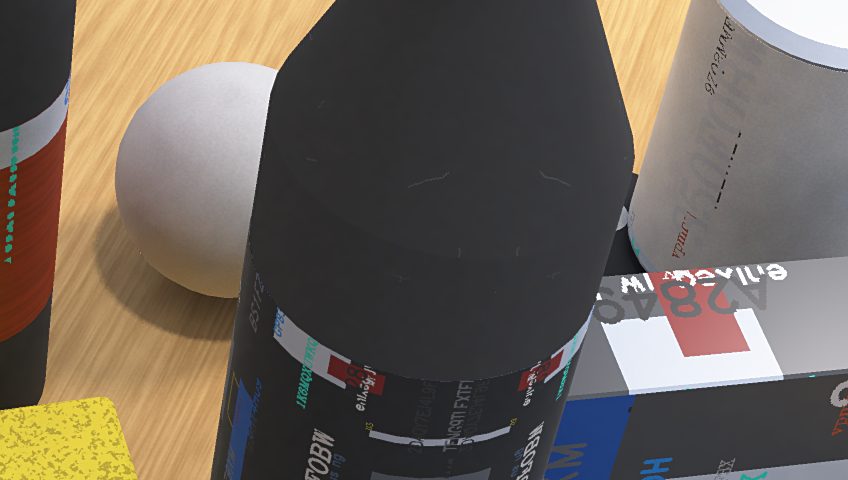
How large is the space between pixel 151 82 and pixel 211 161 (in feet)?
0.374

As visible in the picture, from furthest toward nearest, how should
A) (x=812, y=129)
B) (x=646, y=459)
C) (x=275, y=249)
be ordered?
(x=812, y=129) > (x=646, y=459) > (x=275, y=249)

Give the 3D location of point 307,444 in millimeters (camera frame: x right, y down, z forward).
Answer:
(-25, 44, 548)

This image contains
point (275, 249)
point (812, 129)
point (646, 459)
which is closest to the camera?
point (275, 249)

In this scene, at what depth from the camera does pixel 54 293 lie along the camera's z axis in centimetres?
73.2

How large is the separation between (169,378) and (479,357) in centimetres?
21.1

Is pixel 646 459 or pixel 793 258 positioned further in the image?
pixel 793 258

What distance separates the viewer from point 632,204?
2.556 feet

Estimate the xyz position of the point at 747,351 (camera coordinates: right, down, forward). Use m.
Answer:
(0.078, 0.027, 0.617)

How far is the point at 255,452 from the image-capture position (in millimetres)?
564

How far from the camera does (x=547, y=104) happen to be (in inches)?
19.42

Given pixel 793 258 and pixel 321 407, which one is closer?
pixel 321 407

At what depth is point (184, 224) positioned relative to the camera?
0.699m

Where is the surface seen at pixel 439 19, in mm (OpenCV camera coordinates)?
(3, -42, 485)

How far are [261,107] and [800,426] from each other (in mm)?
175

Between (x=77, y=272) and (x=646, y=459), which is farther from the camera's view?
(x=77, y=272)

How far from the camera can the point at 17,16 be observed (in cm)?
59.0

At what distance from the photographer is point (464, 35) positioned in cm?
48.4

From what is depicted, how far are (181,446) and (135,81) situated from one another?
149mm

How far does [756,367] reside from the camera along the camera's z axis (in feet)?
2.012

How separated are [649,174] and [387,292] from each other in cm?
26.3

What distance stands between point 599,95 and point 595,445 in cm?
13.3

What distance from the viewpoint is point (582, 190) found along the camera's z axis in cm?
50.6
